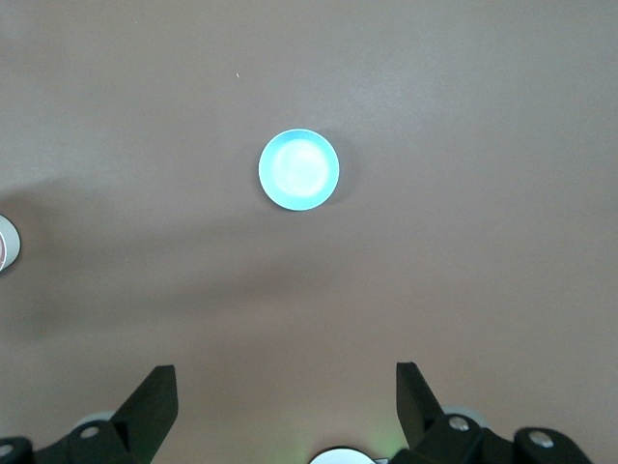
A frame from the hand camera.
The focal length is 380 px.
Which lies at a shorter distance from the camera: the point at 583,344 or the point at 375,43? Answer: the point at 375,43
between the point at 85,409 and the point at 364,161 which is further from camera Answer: the point at 85,409
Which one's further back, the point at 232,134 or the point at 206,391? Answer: the point at 206,391
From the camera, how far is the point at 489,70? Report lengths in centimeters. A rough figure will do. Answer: 56 centimetres
